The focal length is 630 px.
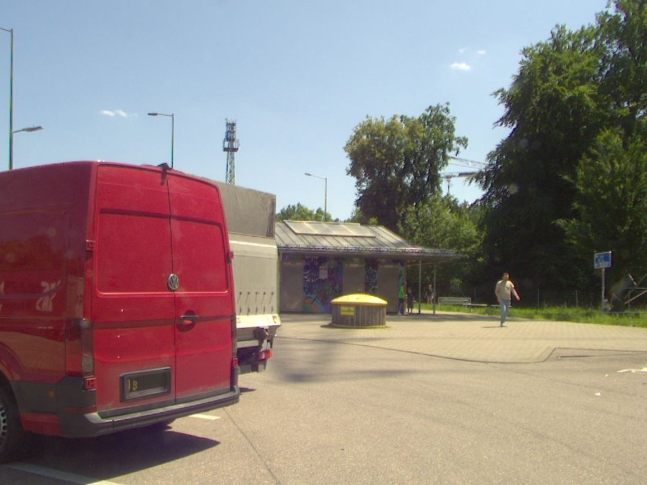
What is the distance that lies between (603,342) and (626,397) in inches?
374

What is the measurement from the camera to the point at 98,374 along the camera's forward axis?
15.6 feet

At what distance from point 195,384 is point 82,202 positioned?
6.04 feet

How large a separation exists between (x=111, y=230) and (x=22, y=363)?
131cm

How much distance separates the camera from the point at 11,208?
537cm

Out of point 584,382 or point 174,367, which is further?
point 584,382

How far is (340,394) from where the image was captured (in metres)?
8.96

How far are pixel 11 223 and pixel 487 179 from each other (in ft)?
170

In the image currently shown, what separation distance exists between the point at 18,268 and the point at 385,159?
59495mm

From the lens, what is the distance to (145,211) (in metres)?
5.28

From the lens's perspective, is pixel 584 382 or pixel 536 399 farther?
pixel 584 382

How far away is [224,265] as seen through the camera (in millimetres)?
6111

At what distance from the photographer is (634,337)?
1909 cm

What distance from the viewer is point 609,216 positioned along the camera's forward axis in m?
35.0

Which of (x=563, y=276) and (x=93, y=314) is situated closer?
(x=93, y=314)

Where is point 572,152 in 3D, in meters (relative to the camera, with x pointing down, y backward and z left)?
(-6.90, -52.86, -20.00)

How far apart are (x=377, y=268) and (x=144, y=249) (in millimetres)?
25649

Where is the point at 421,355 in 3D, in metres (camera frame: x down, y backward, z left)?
(2.47, -14.37, -2.23)

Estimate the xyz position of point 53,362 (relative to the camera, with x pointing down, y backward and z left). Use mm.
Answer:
(914, -4789, 2144)

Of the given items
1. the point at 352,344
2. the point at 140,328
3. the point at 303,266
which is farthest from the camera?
the point at 303,266

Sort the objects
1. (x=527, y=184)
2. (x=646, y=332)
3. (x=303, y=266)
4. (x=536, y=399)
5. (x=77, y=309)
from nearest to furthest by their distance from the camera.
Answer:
(x=77, y=309)
(x=536, y=399)
(x=646, y=332)
(x=303, y=266)
(x=527, y=184)

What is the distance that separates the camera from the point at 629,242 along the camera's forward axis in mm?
32474

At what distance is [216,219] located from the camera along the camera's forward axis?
606 cm
